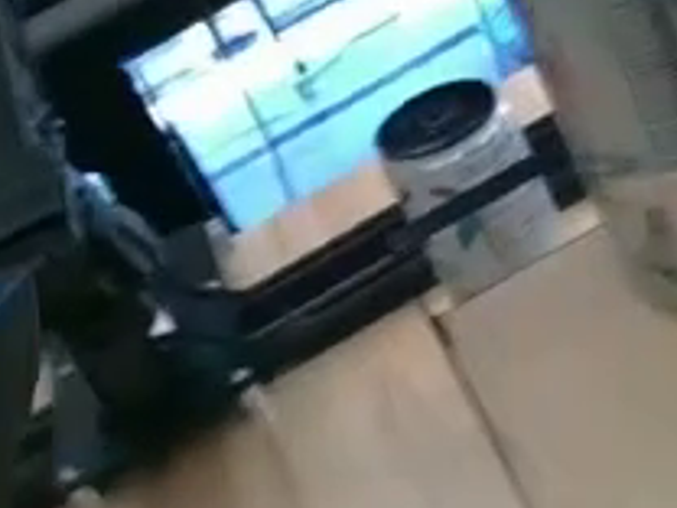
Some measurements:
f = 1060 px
### What depth would a depth sensor at the camera report for the spot at [620, 441]?
0.266m

### What depth would a depth sensor at the camera report for the spot at [476, 210]?
0.419m

### What depth would a depth sensor at the camera report for the spot at [288, 363]?
0.617m

### What depth would a depth sensor at the camera report for the spot at [662, 206]?
0.263m

### What depth would a depth sensor at the camera report for the spot at [79, 418]?
0.626m

### What depth would a depth sensor at the camera report for the spot at [424, 434]?
0.525m

### What is the distance between the spot at [662, 206] and the spot at [620, 441], measured point to point?
0.059m

### For the log: distance between the spot at [193, 366] and the spot at [424, 434]?
0.145m

